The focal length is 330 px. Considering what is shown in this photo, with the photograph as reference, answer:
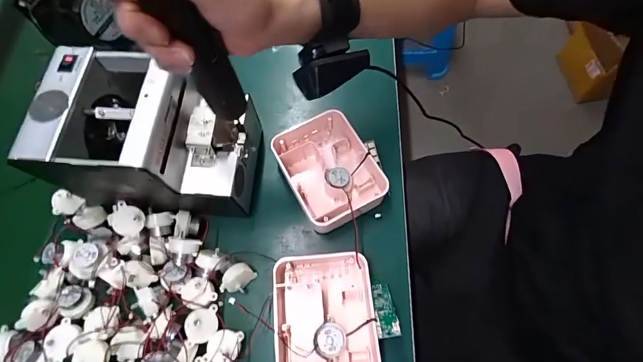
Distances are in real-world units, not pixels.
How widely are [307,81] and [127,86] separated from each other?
238 millimetres

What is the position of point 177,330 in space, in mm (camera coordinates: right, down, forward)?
(-150, 156, 348)

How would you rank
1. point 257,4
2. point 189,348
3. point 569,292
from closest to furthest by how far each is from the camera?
point 257,4, point 189,348, point 569,292

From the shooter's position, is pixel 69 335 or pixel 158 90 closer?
pixel 158 90

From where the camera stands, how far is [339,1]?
0.814 feet

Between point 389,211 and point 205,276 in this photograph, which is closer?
point 205,276

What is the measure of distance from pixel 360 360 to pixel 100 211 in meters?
0.34

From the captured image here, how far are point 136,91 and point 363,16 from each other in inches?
10.96

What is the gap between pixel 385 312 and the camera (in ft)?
1.11

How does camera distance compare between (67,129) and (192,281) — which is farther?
(192,281)

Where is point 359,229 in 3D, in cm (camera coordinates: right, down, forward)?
(4.6, 5.8, 39.9)

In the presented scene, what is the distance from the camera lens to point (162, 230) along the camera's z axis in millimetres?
386

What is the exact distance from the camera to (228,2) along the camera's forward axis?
0.641 feet

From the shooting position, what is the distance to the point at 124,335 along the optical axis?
1.091ft

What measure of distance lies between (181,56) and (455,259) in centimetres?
38.7

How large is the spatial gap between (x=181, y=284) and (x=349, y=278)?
0.18m

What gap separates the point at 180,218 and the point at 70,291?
13.2 cm

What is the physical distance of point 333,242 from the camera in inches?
15.64

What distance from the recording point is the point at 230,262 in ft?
1.22

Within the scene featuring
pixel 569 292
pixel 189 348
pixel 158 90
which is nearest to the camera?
pixel 158 90

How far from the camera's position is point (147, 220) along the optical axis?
0.38 metres

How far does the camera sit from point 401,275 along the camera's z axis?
0.39m

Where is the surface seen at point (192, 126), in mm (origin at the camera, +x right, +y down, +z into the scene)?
(-130, -56, 338)
